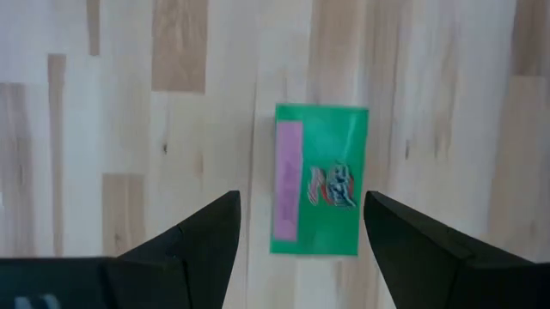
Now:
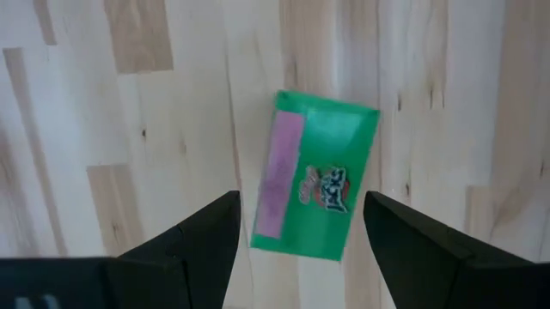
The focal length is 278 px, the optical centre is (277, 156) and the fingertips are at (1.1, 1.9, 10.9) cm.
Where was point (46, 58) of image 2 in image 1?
[87, 67]
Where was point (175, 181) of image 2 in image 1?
[187, 198]
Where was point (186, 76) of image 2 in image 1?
[214, 102]
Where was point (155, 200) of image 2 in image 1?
[163, 213]
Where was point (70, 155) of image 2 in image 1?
[89, 161]
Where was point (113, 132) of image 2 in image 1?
[136, 144]
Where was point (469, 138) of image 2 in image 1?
[468, 189]
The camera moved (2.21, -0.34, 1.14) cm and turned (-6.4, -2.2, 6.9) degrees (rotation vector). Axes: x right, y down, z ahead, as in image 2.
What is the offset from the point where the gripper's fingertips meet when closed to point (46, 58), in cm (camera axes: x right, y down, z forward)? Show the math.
Match in image 1: (87, 67)
Lens distortion: small
With the camera's turn undone = (87, 67) rotated by (6.4, 2.2, -6.9) degrees = (84, 58)
Parallax in x = 84 - 46 = 38 px
Pixels from centre = 84 - 277 = -193 px
Depth = (focal length · move right - pixels from centre · move ahead) / parallax = (278 · 2.21 - (-193) · 1.14) / 38 = (614.38 - (-220.02)) / 38 = 834.4 / 38 = 22.0 cm
Right of the camera ≈ -18.5 cm
Down from the camera ≈ -7.8 cm
Offset = (right, down, depth) - fingertips = (-18.5, -7.8, 22.0) - (1.1, 1.9, 10.9) = (-19.6, -9.7, 11.1) cm
If I closed now, would that point be between the fingertips? no
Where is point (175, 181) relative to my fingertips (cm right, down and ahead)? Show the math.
Match in image 1: (187, 198)
Lens distortion: small
With the camera's turn undone = (187, 198) rotated by (6.4, 2.2, -6.9) degrees = (203, 176)
Parallax in x = 203 - 175 = 28 px
Pixels from centre = 203 - 277 = -74 px
Depth = (focal length · move right - pixels from centre · move ahead) / parallax = (278 · 2.21 - (-74) · 1.14) / 28 = (614.38 - (-84.36)) / 28 = 698.74 / 28 = 25.0 cm
Right of the camera = (x - centre x) · depth / focal length = (175 - 277) · 25.0 / 278 = -9.2 cm
Down from the camera = (y - centre y) · depth / focal length = (181 - 156) · 25.0 / 278 = 2.2 cm
Offset = (right, down, depth) - fingertips = (-9.2, 2.2, 25.0) - (1.1, 1.9, 10.9) = (-10.3, 0.3, 14.1) cm
If I closed now, would that point be between the fingertips? no
